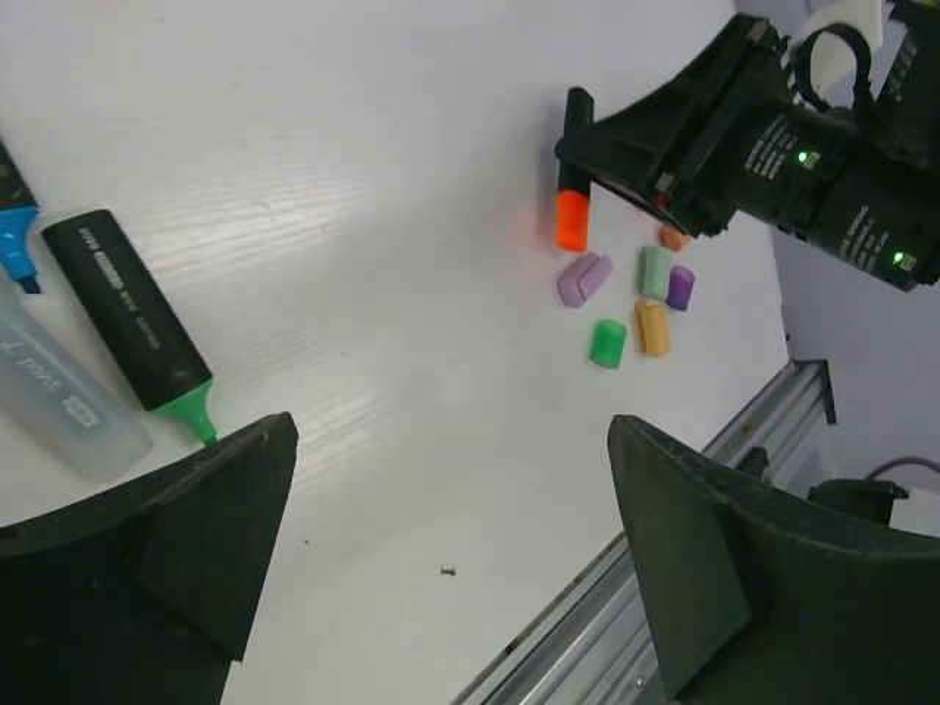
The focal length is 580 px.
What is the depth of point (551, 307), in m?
0.387
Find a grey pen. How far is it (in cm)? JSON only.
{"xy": [59, 400], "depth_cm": 19.5}
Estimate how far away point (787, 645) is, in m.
0.067
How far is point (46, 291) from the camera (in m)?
0.202
